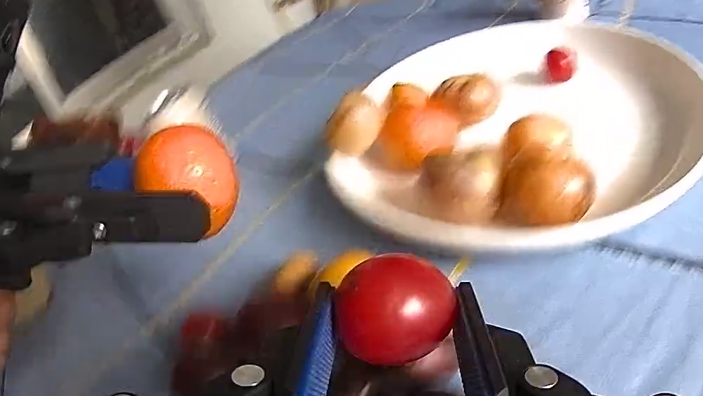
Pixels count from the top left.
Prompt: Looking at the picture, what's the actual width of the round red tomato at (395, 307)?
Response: about 3.1 centimetres

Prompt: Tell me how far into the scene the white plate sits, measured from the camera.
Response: about 25.7 centimetres

